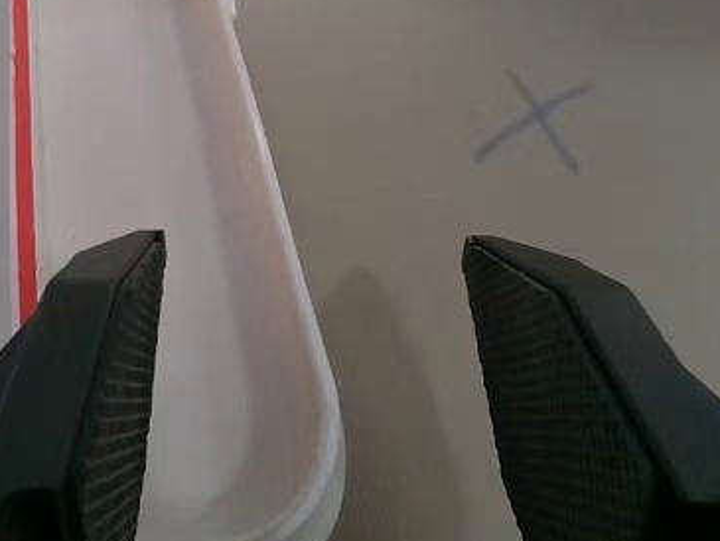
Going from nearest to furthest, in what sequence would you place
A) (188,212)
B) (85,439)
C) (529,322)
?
(85,439) → (529,322) → (188,212)

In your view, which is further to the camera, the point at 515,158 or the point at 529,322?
the point at 515,158

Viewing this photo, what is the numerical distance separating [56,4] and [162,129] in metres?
0.047

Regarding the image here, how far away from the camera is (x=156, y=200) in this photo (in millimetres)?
137

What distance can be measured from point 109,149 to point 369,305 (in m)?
0.059

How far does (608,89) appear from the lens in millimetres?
160

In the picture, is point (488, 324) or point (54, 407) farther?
point (488, 324)

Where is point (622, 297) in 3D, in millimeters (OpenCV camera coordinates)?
(25, 2, 80)

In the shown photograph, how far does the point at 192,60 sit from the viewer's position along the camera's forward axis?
0.157 meters

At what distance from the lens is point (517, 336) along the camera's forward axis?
8.8cm

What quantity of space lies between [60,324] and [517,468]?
0.052 metres

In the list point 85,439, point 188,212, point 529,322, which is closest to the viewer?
point 85,439

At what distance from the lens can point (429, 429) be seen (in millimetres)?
111

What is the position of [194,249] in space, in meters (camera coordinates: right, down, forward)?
(-0.028, -0.004, 0.131)

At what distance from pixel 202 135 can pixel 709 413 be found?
0.105m

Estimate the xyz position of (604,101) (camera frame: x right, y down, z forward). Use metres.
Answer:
(0.048, -0.034, 0.158)

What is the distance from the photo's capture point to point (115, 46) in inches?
6.24

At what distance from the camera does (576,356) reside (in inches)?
2.90

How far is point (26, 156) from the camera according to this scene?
5.26 inches

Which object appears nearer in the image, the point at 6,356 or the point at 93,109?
the point at 6,356

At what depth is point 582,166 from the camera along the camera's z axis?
14.8cm

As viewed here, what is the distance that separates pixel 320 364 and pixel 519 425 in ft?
0.079

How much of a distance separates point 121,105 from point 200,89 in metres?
0.016
